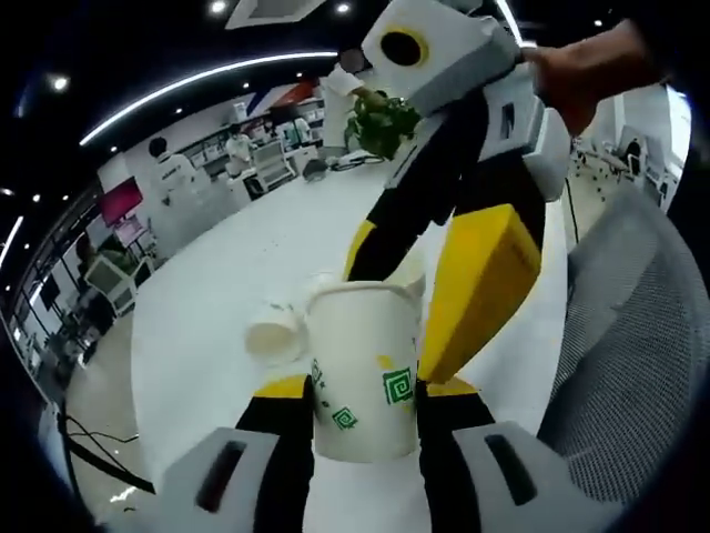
### closest to cam between point (292, 319) and point (477, 89)?
point (477, 89)

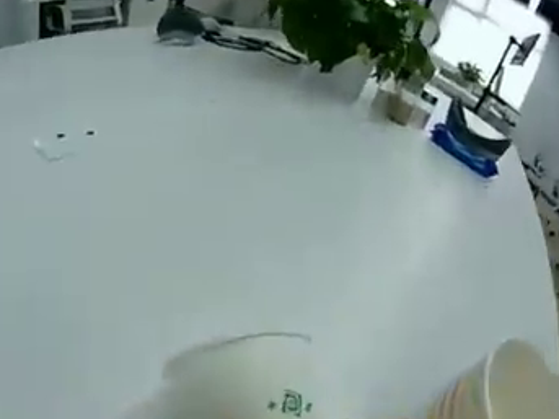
### closest to cam between point (435, 349) and point (284, 2)?
point (435, 349)

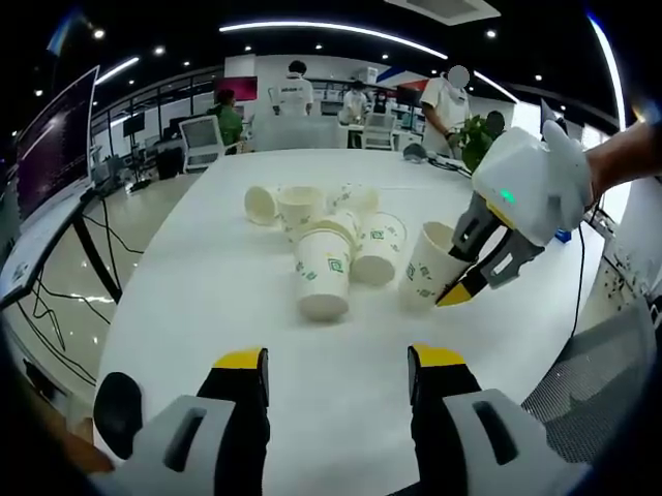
### closest to cam between point (335, 360) and point (326, 80)?
point (335, 360)

